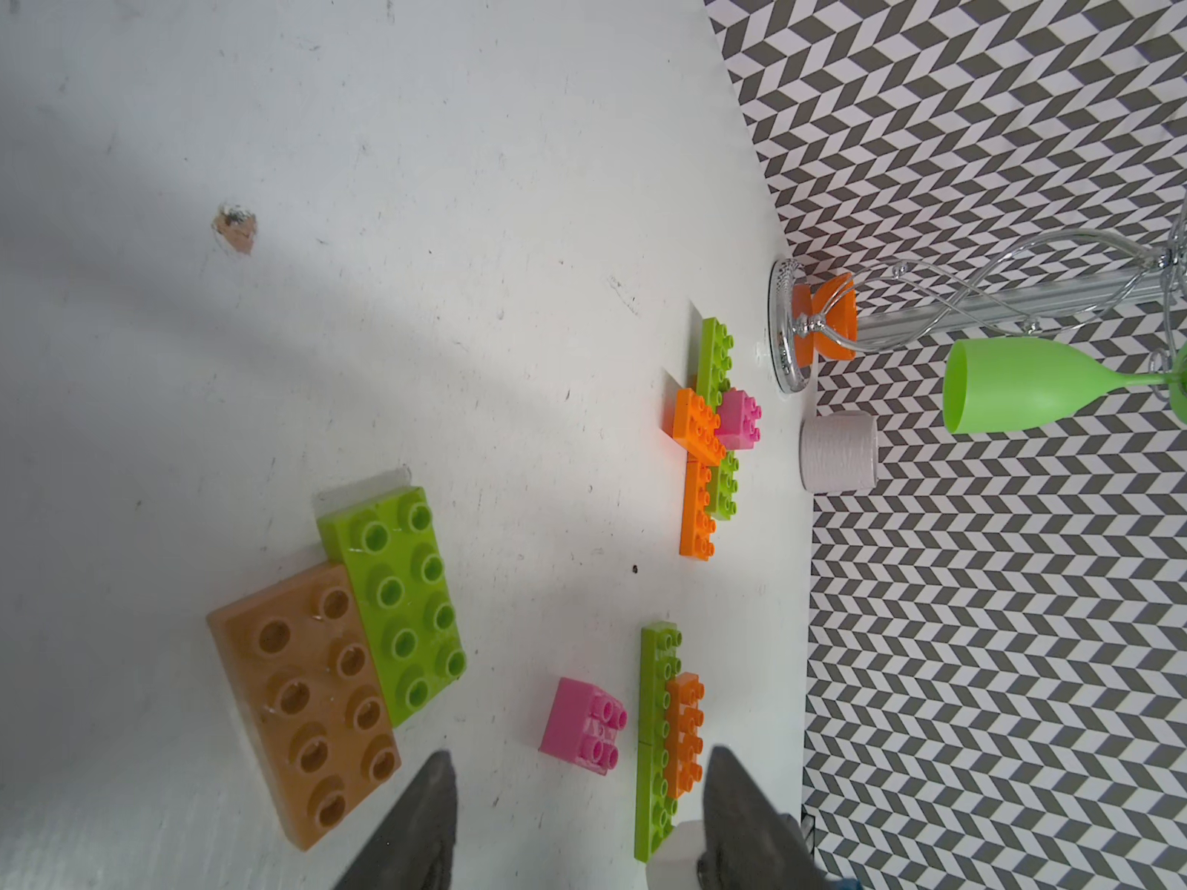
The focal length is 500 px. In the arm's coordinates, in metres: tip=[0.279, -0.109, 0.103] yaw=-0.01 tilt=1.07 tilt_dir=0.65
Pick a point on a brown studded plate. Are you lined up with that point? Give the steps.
Brown studded plate: at (306, 693)
Where the gripper would land if lowered straight down: (331, 685)
Error right in the picture ≈ -0.007 m
Error up in the picture ≈ 0.000 m
Picture right, in the arm's axes = (cos(yaw), sin(yaw)) = (cos(-0.01), sin(-0.01)) = (1.000, -0.010)
Picture up, in the arm's axes = (-sin(yaw), cos(yaw)) = (0.010, 1.000)
Move = error right × picture right + error up × picture up = -0.007 × (1.000, -0.010) + 0.000 × (0.010, 1.000) = (-0.007, 0.000) m
New position = tip + move = (0.279, -0.109) + (-0.007, 0.000) = (0.272, -0.109) m
Distance to move = √((-0.007)² + 0.000²) = 0.007 m
Lined up (within 0.02 m)? 0.007 < 0.02, so yes
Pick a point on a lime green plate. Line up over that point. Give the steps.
Lime green plate: at (406, 601)
Where the gripper would land if lowered straight down: (331, 685)
Error right in the picture ≈ 0.025 m
Error up in the picture ≈ 0.018 m
Picture right, in the arm's axes = (cos(yaw), sin(yaw)) = (cos(-0.01), sin(-0.01)) = (1.000, -0.010)
Picture up, in the arm's axes = (-sin(yaw), cos(yaw)) = (0.010, 1.000)
Move = error right × picture right + error up × picture up = 0.025 × (1.000, -0.010) + 0.018 × (0.010, 1.000) = (0.025, 0.018) m
New position = tip + move = (0.279, -0.109) + (0.025, 0.018) = (0.304, -0.091) m
Distance to move = √(0.025² + 0.018²) = 0.031 m
Already lined up (within 0.02 m)? 0.031 ≥ 0.02, so no
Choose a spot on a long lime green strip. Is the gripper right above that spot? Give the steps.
Long lime green strip: at (652, 678)
Where the gripper would land if lowered straight down: (331, 685)
Error right in the picture ≈ 0.206 m
Error up in the picture ≈ -0.045 m
Picture right, in the arm's axes = (cos(yaw), sin(yaw)) = (cos(-0.01), sin(-0.01)) = (1.000, -0.010)
Picture up, in the arm's axes = (-sin(yaw), cos(yaw)) = (0.010, 1.000)
Move = error right × picture right + error up × picture up = 0.206 × (1.000, -0.010) + (-0.045) × (0.010, 1.000) = (0.206, -0.047) m
New position = tip + move = (0.279, -0.109) + (0.206, -0.047) = (0.485, -0.156) m
Distance to move = √(0.206² + (-0.047)²) = 0.211 m
Lined up (within 0.02 m)? 0.211 ≥ 0.02, so no
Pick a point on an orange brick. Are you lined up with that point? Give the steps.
Orange brick: at (684, 733)
Where the gripper would land if lowered straight down: (331, 685)
Error right in the picture ≈ 0.226 m
Error up in the picture ≈ -0.078 m
Picture right, in the arm's axes = (cos(yaw), sin(yaw)) = (cos(-0.01), sin(-0.01)) = (1.000, -0.010)
Picture up, in the arm's axes = (-sin(yaw), cos(yaw)) = (0.010, 1.000)
Move = error right × picture right + error up × picture up = 0.226 × (1.000, -0.010) + (-0.078) × (0.010, 1.000) = (0.225, -0.080) m
New position = tip + move = (0.279, -0.109) + (0.225, -0.080) = (0.504, -0.189) m
Distance to move = √(0.225² + (-0.080)²) = 0.239 m
Lined up (within 0.02 m)? 0.239 ≥ 0.02, so no
